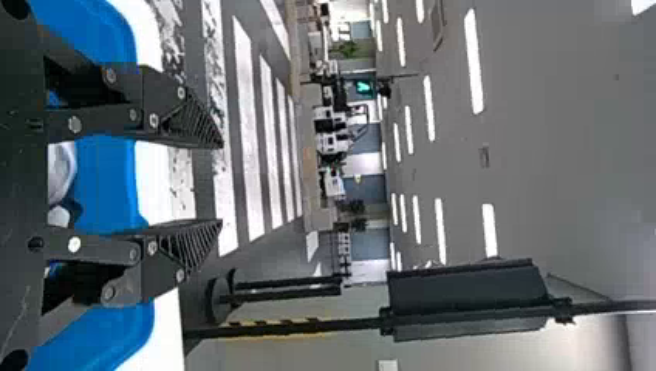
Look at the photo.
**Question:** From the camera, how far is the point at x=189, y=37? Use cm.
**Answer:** 229.2 centimeters.

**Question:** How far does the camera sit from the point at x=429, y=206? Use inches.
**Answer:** 255.5 inches.

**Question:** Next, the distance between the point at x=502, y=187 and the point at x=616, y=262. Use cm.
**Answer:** 152.1 centimeters.

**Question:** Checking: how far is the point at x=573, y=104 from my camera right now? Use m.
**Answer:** 2.328 meters.

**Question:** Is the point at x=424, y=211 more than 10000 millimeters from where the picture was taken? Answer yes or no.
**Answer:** No.

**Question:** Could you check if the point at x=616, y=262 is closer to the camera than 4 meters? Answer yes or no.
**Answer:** Yes.

